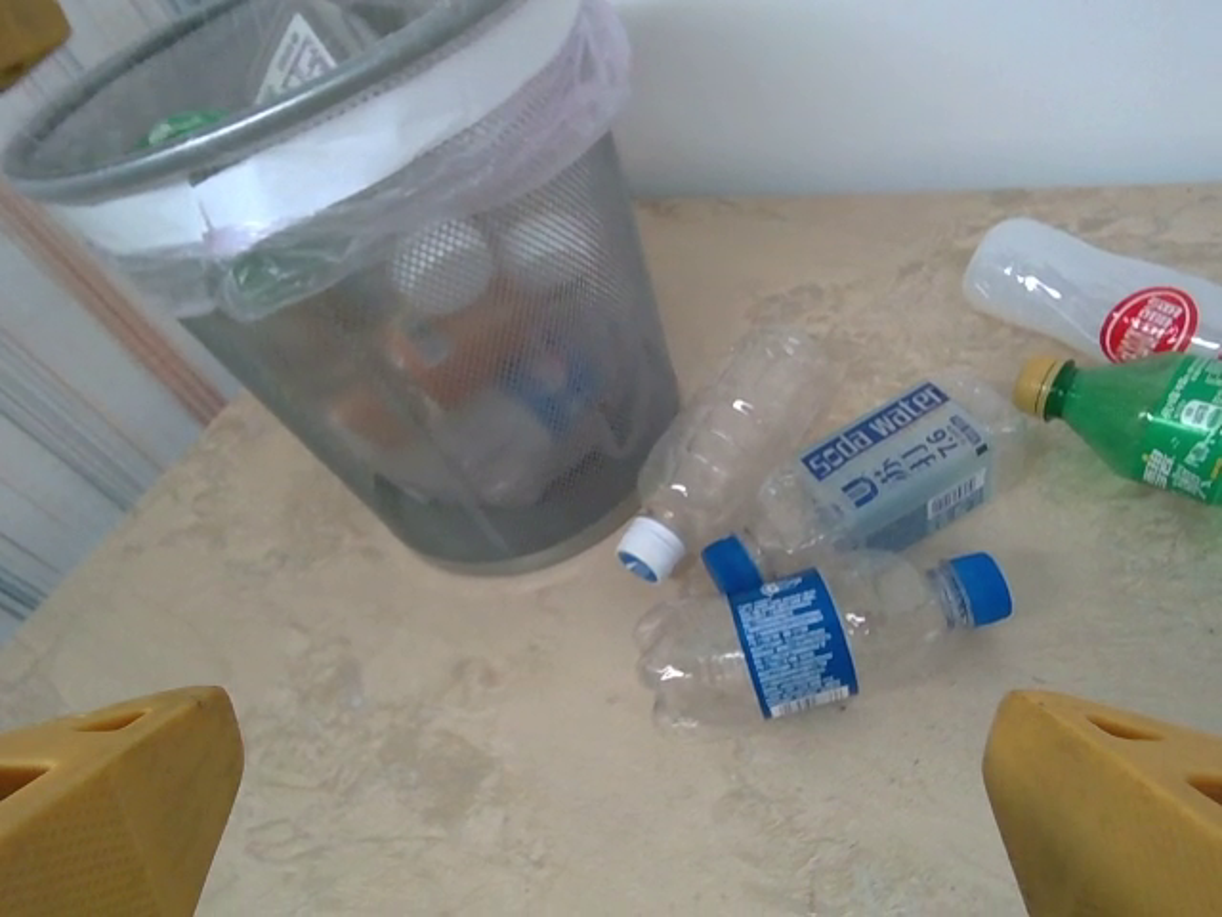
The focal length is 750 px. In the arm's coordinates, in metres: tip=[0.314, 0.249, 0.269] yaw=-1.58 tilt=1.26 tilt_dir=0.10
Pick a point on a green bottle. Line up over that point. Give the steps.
Green bottle: pixel (1146, 411)
Going straight down, the gripper lands: below the image
Error right in the image ≈ 0.181 m
Error up in the image ≈ 0.204 m
Image right, in the arm's axes = (cos(yaw), sin(yaw)) = (cos(-1.58), sin(-1.58)) = (-0.009, -1.000)
Image up, in the arm's axes = (-sin(yaw), cos(yaw)) = (1.000, -0.009)
Move = error right * image right + error up * image up = 0.181 * (-0.009, -1.000) + 0.204 * (1.000, -0.009) = (0.202, -0.183) m
Goal = tip + move = (0.314, 0.249) + (0.202, -0.183) = (0.516, 0.066) m
Distance to move = sqrt(0.202^2 + (-0.183)^2) = 0.273 m
Already lined up (within 0.02 m)? 0.273 >= 0.02, so no
